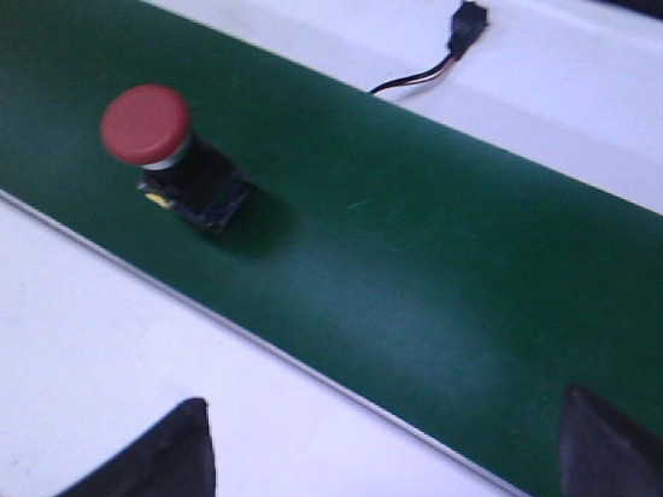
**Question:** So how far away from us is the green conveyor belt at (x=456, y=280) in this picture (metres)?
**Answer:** 0.286 m.

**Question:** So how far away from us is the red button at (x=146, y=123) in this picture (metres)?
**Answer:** 0.247 m.

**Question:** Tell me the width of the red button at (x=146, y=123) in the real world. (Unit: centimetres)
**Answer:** 3.7 cm.

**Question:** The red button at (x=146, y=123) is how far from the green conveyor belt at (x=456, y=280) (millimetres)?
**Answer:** 153 mm.

